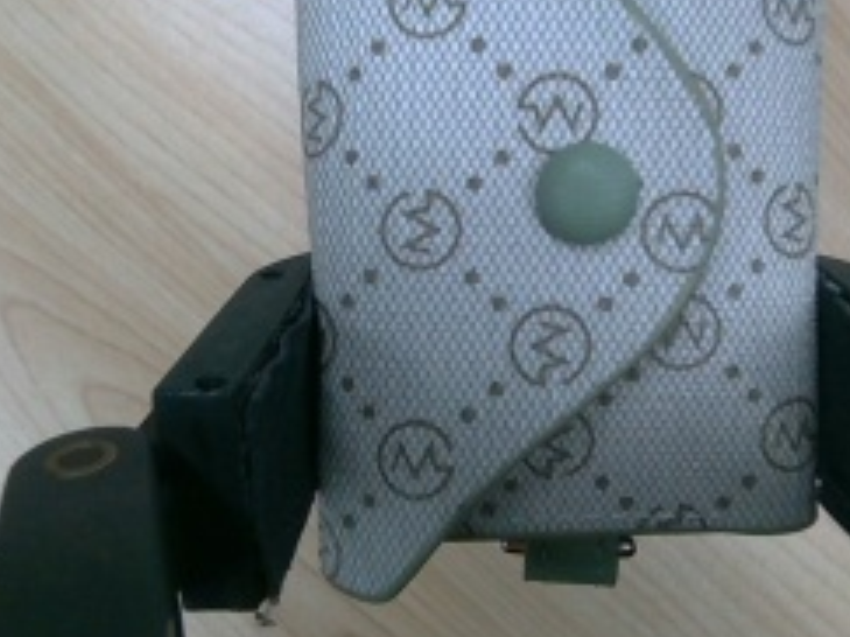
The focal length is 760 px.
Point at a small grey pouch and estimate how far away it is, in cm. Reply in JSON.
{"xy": [561, 187], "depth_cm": 7.6}
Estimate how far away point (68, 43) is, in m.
0.189
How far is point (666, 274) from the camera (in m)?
0.078
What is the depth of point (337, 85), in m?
0.078
